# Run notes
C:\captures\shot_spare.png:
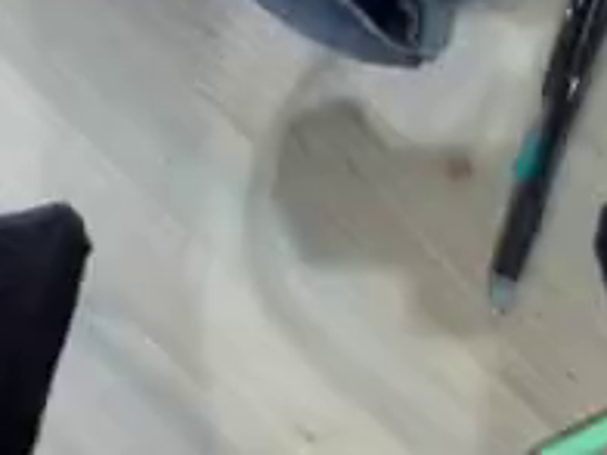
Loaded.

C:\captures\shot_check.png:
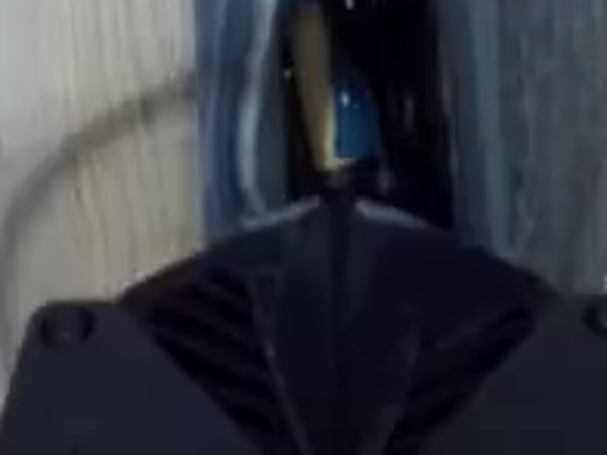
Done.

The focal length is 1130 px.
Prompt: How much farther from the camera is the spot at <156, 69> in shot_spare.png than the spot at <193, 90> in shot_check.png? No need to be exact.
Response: 173 mm

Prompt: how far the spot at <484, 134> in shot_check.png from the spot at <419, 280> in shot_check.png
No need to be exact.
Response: 44 mm

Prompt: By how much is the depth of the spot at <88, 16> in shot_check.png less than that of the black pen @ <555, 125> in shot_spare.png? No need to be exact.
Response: 145 mm

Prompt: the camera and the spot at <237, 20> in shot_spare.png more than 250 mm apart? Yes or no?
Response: Yes

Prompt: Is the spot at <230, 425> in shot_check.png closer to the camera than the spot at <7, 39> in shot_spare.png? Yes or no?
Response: Yes

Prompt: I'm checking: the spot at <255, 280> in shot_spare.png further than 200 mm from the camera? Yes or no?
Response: Yes

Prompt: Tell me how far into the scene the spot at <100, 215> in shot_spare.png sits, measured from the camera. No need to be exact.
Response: 475 mm

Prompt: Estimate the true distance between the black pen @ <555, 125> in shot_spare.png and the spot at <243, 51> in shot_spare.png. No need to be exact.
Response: 127 mm

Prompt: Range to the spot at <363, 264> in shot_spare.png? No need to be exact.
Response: 463 mm

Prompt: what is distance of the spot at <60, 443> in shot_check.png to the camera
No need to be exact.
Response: 143 mm

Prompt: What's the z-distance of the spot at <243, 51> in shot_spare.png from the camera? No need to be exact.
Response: 453 mm

